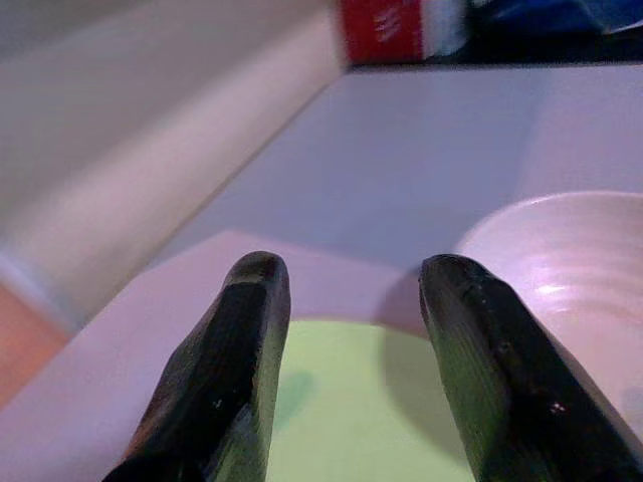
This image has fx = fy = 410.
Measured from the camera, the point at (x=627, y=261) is 0.23 m away.
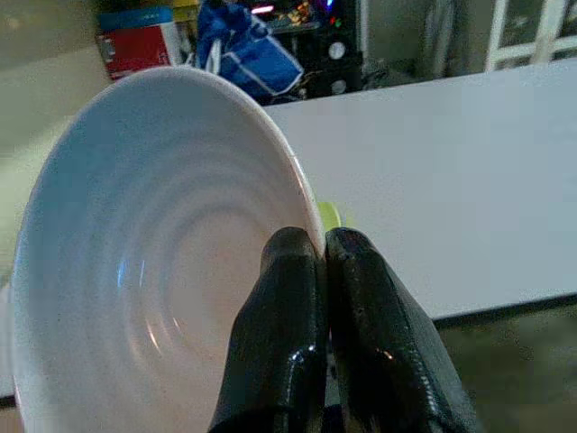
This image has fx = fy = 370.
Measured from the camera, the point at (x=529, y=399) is 0.93 m away.
